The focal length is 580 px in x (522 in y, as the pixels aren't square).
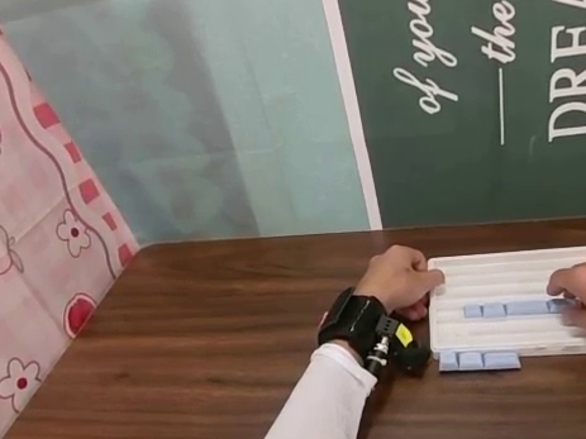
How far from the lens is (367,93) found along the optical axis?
25.95 inches

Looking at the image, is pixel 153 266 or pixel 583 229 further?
pixel 153 266

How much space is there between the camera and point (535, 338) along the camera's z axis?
52.5 centimetres

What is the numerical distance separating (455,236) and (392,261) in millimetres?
150

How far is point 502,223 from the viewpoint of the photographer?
27.69 inches

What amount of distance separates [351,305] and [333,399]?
10.0 cm

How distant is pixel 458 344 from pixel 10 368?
46.3cm

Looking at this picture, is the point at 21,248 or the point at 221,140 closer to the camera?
the point at 21,248

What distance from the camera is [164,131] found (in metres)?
0.73

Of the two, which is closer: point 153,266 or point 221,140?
point 221,140

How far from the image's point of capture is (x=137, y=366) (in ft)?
2.08

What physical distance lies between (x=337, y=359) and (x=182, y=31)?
1.370ft

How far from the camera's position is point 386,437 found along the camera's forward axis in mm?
479

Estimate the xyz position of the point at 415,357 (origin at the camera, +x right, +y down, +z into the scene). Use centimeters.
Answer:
(11.5, 14.3, 52.6)

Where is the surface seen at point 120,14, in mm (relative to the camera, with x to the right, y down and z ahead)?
(-177, -234, 646)

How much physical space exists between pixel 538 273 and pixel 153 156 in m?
0.49

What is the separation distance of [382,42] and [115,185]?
15.67 inches

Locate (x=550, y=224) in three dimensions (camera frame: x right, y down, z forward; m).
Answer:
(0.311, 0.007, 0.682)

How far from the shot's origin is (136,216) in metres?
0.82

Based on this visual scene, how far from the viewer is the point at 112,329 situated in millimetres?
706

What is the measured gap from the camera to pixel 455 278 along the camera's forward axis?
2.028ft
